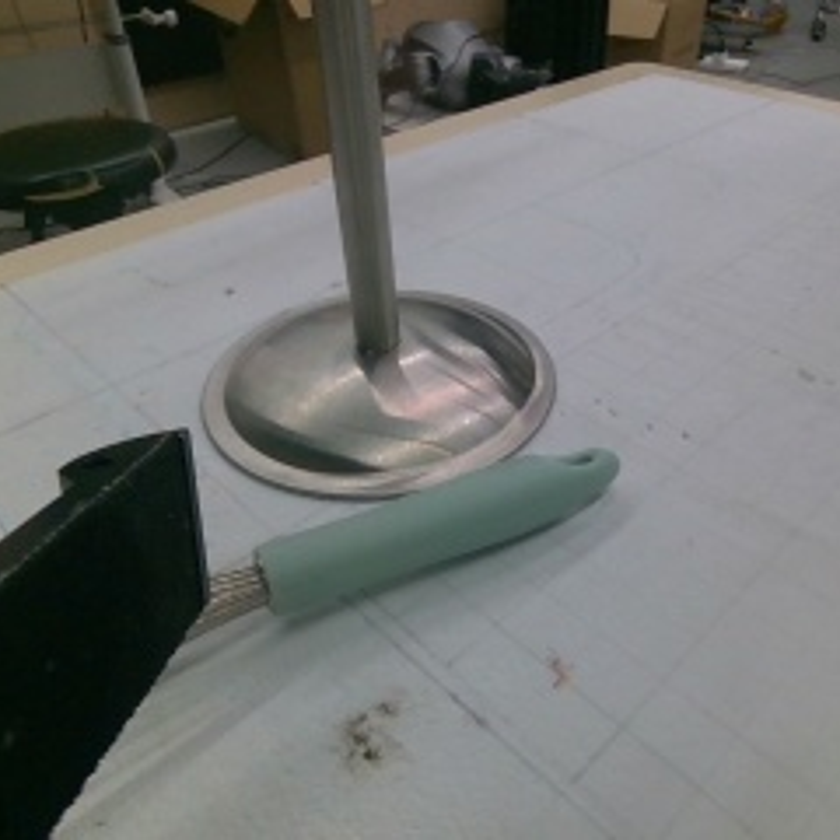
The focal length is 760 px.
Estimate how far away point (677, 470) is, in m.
0.282
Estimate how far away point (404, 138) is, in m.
0.589
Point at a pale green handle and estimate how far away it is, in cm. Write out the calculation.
Location: (509, 498)
Edges: (266, 583), (618, 464)
Size in pixels = √((618 − 266)² + (583 − 464)²) = 372 px
True size ≈ 12.2 cm
Distance from the camera = focal length × true size ÷ size in pixels = 760 × 12.2 ÷ 372 = 24.9 cm
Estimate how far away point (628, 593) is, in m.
0.236
